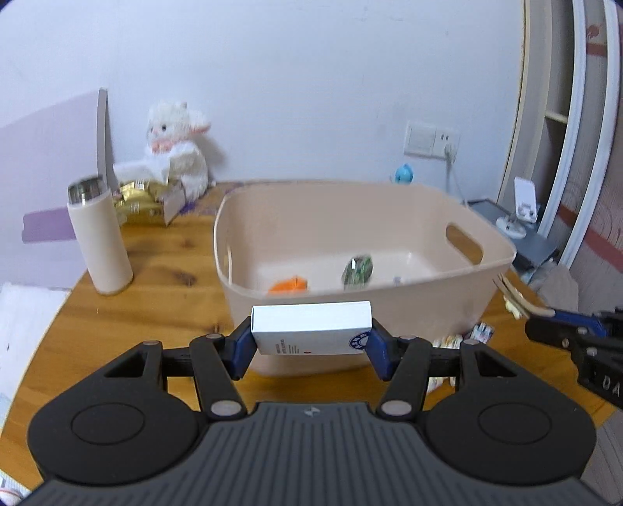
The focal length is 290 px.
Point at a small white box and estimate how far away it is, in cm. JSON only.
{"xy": [312, 329], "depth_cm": 12.6}
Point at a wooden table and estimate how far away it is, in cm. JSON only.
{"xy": [164, 296], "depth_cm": 34.1}
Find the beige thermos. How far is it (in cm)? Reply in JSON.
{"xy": [101, 241], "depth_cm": 29.4}
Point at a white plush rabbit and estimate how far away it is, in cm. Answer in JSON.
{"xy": [175, 144], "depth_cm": 53.2}
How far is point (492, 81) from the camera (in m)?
0.62
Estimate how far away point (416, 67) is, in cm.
59.8
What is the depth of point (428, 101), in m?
0.65
